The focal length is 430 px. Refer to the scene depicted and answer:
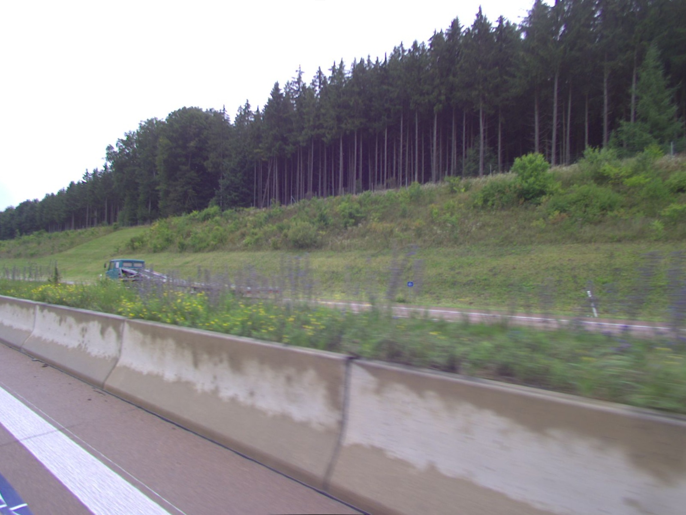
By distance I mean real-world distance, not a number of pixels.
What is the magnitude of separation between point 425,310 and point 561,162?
175 feet

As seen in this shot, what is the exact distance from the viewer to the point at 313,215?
52115 mm

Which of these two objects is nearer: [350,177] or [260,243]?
[260,243]

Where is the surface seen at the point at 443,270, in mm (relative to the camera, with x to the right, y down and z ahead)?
(6934, 884, 30001)

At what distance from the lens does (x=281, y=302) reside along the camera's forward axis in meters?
6.01

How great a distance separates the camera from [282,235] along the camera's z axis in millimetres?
50423

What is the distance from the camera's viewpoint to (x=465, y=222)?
37419 millimetres

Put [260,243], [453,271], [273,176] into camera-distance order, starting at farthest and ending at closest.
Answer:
[273,176], [260,243], [453,271]

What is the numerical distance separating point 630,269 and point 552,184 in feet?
41.8

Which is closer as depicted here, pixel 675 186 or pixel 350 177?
pixel 675 186

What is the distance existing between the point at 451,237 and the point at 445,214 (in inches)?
131

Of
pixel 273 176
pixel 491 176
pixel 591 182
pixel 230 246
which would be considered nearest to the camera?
pixel 591 182

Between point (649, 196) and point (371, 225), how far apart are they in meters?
20.1

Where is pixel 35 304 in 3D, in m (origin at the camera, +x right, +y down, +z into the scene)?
(-5.36, 0.80, 7.21)

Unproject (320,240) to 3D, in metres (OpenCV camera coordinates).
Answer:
(-2.25, -1.62, 42.30)

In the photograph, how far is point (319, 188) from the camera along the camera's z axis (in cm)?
7387

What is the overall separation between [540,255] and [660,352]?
26.9 m

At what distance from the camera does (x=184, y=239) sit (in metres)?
66.9

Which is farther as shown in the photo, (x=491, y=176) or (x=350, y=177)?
(x=350, y=177)

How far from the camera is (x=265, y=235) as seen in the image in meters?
50.2

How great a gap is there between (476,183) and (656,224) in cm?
2115

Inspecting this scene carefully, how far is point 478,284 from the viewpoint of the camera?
87.5 feet

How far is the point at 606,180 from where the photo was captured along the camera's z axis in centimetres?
3531
